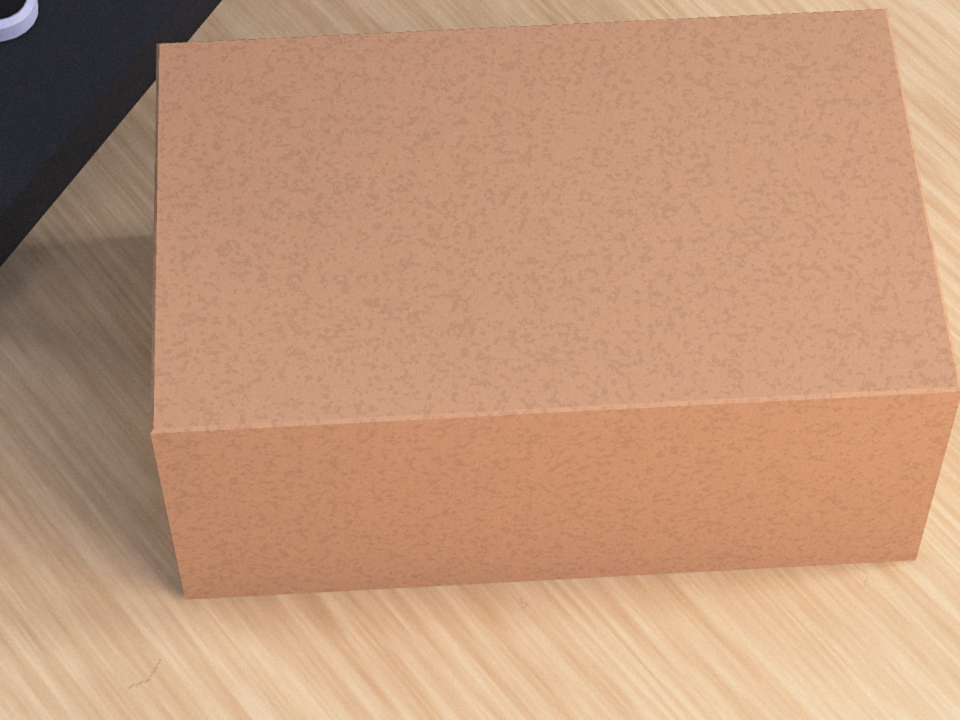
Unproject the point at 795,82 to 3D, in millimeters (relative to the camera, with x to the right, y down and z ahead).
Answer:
(77, -68, 626)

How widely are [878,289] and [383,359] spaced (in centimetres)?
11.5

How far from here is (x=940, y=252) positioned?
0.694 m

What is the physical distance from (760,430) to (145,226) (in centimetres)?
20.1

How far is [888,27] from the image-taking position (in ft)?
2.084

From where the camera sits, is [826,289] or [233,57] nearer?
[826,289]

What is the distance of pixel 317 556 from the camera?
62.1 cm

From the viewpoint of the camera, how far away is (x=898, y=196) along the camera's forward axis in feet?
1.988

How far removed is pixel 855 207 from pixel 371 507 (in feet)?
0.440

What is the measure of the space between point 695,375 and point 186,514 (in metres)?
0.124

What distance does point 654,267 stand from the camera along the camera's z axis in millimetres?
595

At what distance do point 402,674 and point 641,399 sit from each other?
0.100 meters

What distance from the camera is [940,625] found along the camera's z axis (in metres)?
0.631

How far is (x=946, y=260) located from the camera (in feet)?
2.272

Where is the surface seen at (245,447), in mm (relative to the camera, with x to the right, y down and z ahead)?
(-53, 20, 578)

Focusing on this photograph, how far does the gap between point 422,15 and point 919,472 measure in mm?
222

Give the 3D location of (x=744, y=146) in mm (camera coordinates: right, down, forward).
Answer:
(63, -51, 615)

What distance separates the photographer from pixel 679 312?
0.588m

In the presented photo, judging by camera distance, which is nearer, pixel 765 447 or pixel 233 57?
pixel 765 447

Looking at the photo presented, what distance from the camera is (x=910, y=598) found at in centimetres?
63.5
